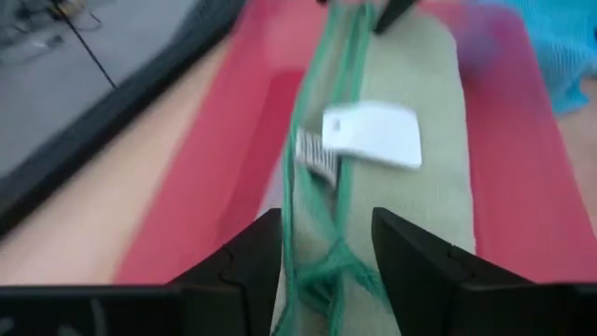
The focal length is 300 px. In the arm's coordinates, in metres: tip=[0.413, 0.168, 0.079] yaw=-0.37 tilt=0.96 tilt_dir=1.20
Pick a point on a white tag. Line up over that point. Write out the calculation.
White tag: at (373, 133)
Going straight down, the gripper lands at: (326, 240)
Error right in the image ≈ 0.025 m
Error up in the image ≈ 0.052 m
Image right, in the arm's axes = (cos(yaw), sin(yaw)) = (cos(-0.37), sin(-0.37)) = (0.932, -0.362)
Image up, in the arm's axes = (-sin(yaw), cos(yaw)) = (0.362, 0.932)
Move = error right × image right + error up × image up = 0.025 × (0.932, -0.362) + 0.052 × (0.362, 0.932) = (0.042, 0.039) m
Target = tip + move = (0.413, 0.168) + (0.042, 0.039) = (0.455, 0.207) m
Distance to move = √(0.042² + 0.039²) = 0.057 m
Lined up before the move (within 0.02 m)? 0.057 ≥ 0.02, so no
